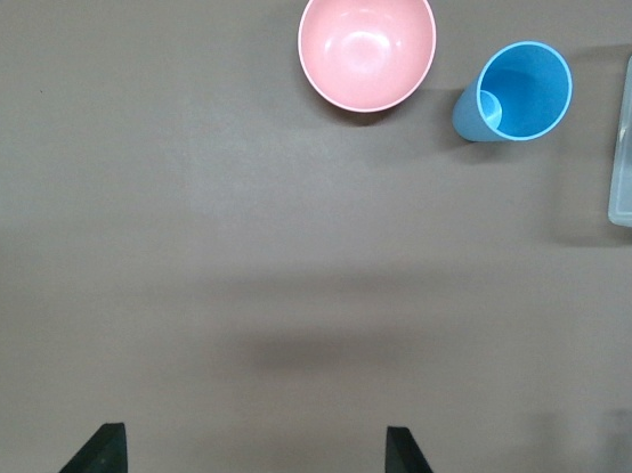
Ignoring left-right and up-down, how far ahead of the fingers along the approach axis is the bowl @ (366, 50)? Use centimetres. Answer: Roughly 33.4 cm
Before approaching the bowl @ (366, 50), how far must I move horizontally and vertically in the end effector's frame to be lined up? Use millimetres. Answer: Right: 96 mm and up: 262 mm
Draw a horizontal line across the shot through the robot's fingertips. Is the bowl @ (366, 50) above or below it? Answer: Above
